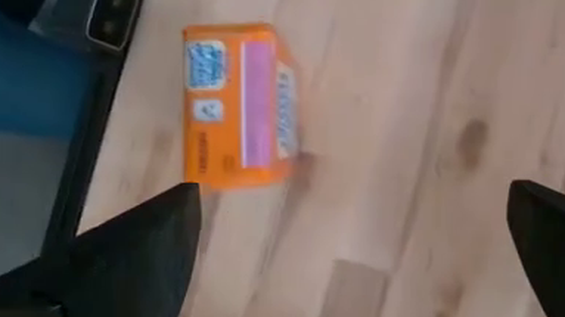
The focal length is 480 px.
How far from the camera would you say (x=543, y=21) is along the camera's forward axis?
12.04 inches

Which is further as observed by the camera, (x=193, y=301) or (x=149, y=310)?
(x=193, y=301)

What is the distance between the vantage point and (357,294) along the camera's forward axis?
33.2 centimetres

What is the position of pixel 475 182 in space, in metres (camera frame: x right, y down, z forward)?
(0.131, 0.016, 0.318)

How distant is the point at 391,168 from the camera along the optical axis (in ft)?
1.067

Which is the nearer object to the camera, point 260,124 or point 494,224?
point 260,124

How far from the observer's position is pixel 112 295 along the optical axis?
0.074 metres

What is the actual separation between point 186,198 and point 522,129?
0.916ft

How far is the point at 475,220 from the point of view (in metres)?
0.319

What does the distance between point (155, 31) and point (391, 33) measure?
16.8cm

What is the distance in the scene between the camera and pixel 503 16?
30.9cm

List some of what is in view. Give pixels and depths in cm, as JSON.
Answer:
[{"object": "orange box", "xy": [239, 106], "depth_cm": 20.7}]

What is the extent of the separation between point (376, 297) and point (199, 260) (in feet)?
0.411

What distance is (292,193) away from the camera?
336 mm

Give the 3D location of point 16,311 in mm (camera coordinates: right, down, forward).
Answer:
(-30, 17, 58)

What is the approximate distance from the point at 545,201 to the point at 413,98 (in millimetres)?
240

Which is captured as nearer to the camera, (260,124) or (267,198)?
(260,124)

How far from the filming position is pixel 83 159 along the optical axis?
0.354 meters
